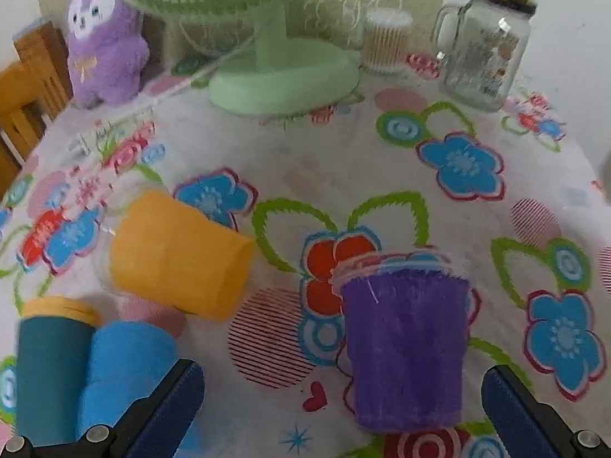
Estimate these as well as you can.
Splitting the photo down the middle, which half would be wrong to throw away if the purple cup at (403, 303) is needed, left or right? Answer: right
Is it false or true that the purple cup at (403, 303) lies on the side of the orange cup at (170, 255) opposite the right? Answer: false
